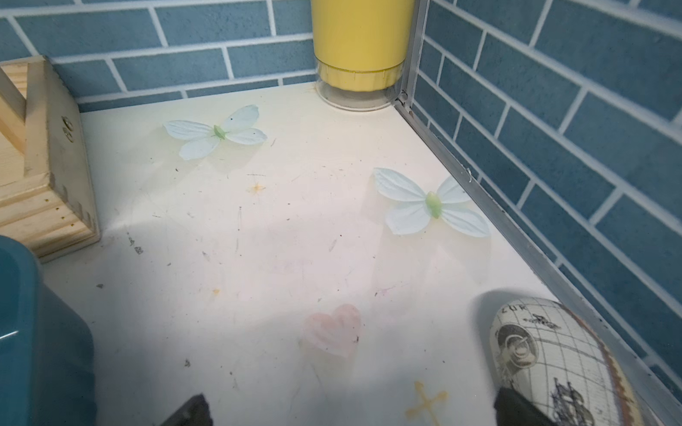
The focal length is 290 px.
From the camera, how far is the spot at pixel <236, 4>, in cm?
35.4

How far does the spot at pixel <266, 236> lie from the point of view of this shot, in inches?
9.2

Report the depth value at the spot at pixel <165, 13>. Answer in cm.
34.0

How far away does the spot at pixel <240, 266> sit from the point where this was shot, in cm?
21.3

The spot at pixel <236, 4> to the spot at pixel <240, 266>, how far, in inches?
11.7

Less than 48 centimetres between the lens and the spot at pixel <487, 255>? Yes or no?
yes

